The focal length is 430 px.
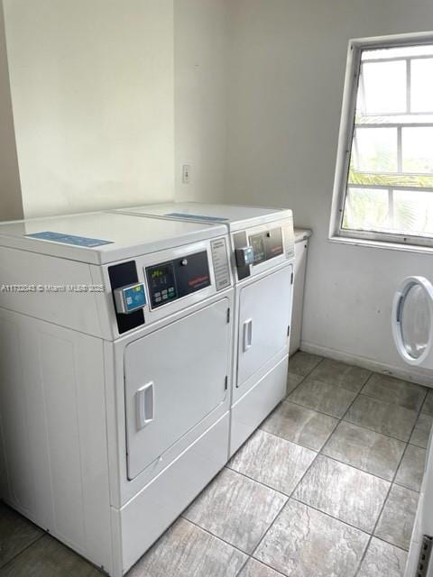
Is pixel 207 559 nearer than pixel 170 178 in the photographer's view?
Yes

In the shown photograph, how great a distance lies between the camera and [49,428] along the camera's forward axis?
1503 millimetres

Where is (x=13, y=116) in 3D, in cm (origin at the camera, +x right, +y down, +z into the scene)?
(-75, -64, 159)

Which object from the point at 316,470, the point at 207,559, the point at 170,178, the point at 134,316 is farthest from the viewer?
the point at 170,178

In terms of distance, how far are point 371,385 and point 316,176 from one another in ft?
4.92

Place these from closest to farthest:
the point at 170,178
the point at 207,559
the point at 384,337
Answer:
the point at 207,559, the point at 170,178, the point at 384,337

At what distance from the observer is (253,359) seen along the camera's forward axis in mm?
2152

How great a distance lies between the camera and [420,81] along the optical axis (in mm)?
2684

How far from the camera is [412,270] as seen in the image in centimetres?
284

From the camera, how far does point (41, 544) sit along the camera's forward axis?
5.38 ft

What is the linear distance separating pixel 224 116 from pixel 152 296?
233 cm

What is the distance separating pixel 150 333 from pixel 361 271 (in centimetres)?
207

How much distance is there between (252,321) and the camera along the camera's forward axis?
2053 mm

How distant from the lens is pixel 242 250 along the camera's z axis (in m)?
1.82

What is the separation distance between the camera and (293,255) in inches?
93.9

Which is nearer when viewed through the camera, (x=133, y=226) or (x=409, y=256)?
(x=133, y=226)

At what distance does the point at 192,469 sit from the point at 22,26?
6.00ft

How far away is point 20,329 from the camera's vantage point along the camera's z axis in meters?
1.45

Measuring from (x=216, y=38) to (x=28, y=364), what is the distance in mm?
2605

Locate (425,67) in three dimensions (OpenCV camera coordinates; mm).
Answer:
(1288, -1365, 2652)

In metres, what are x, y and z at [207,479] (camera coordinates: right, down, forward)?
(-0.04, 0.86, 1.95)

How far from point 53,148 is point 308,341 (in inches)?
92.3

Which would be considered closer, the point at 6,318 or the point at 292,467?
the point at 6,318
